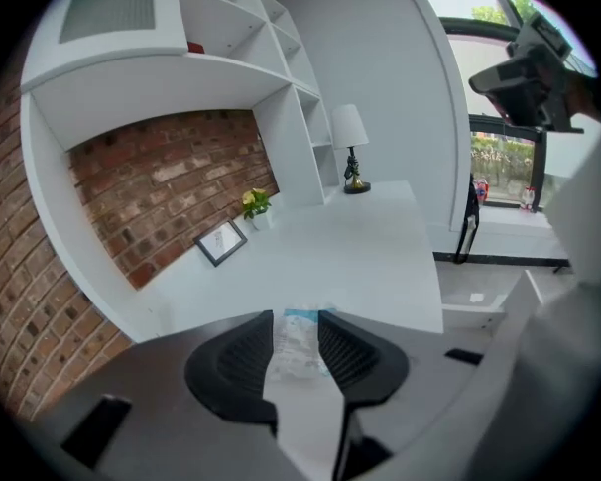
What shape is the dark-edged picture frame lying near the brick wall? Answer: Rectangular
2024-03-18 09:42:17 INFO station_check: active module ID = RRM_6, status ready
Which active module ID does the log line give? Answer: RRM_6
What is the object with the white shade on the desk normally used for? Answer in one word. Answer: Lighting
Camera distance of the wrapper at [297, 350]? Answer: roughly 0.20 meters
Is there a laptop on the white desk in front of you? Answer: No, there is no laptop on the desk.
